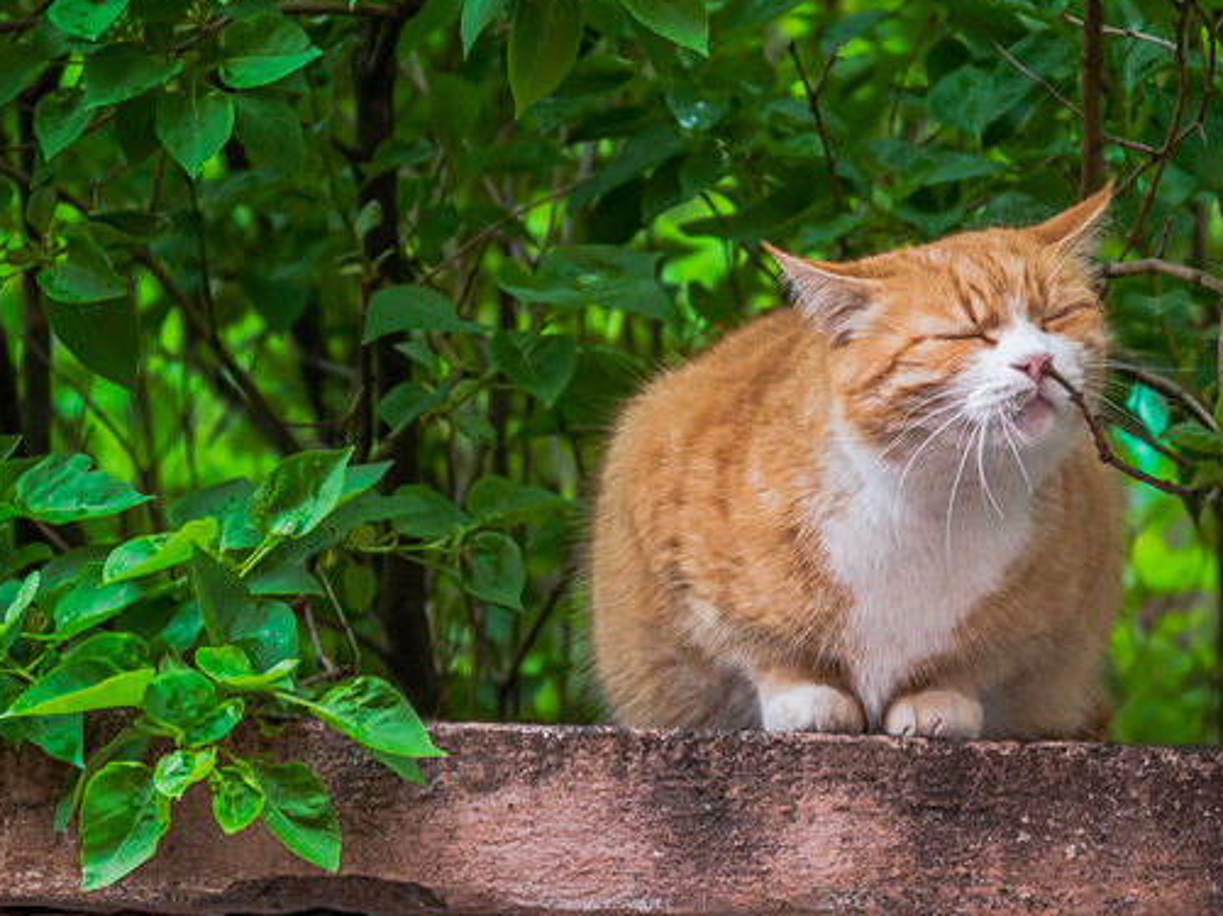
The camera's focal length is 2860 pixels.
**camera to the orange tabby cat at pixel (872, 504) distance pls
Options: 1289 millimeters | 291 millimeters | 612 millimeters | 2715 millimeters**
1289 millimeters

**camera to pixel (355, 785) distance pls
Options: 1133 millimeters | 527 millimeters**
1133 millimeters

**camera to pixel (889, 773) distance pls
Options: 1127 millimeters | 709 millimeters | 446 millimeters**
1127 millimeters

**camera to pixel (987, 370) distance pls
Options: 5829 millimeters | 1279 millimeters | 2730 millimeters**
1279 millimeters

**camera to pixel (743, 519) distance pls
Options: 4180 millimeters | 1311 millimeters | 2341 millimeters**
1311 millimeters

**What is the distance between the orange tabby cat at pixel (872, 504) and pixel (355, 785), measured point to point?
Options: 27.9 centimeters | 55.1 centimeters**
27.9 centimeters

